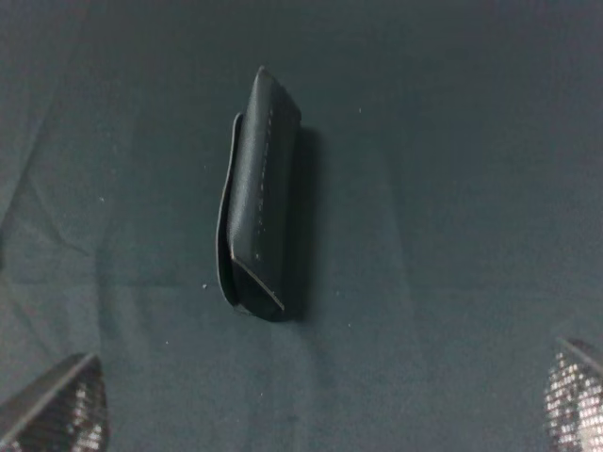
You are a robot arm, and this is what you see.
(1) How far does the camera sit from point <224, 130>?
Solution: 19 inches
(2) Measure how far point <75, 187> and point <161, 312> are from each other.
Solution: 5 inches
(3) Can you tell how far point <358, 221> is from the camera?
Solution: 18 inches
